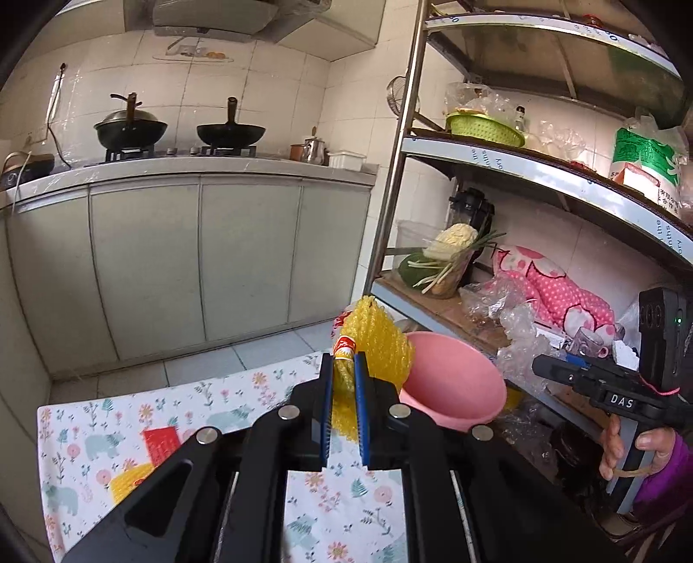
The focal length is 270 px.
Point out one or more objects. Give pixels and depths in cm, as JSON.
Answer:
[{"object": "pink bowl", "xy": [455, 386], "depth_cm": 49.8}]

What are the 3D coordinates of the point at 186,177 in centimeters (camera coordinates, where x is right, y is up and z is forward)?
(-50.4, 37.5, 68.6)

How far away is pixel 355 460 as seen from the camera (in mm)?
280

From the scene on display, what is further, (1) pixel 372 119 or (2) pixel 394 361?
(1) pixel 372 119

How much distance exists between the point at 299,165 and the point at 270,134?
0.617 metres

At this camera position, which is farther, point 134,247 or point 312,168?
point 312,168

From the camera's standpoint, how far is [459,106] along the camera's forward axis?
18.98 inches

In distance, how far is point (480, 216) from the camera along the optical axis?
674mm

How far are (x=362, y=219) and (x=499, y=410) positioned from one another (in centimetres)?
107.1

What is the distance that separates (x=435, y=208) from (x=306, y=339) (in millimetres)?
827

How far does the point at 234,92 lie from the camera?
1028 millimetres

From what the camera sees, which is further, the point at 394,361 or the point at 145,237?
the point at 145,237

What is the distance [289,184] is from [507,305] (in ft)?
2.733

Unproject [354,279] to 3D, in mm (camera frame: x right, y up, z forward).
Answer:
(48, 80, 1397)

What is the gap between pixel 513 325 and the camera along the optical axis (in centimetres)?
20.4

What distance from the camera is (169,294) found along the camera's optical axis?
0.811 m

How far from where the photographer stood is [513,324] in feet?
0.671

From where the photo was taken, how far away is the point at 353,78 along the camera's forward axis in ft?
3.770
